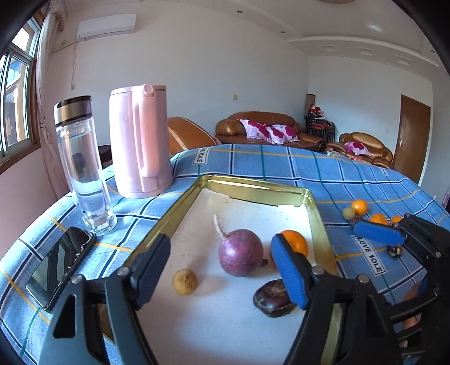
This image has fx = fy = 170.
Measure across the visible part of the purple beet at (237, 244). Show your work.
True size ≈ 4.3 cm
Edges: (219, 247), (261, 241)
Apparent size = sqrt((261 - 219)^2 + (247 - 241)^2) = 42 px
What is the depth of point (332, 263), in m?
0.14
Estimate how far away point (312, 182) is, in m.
0.38
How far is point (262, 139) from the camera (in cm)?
233.2
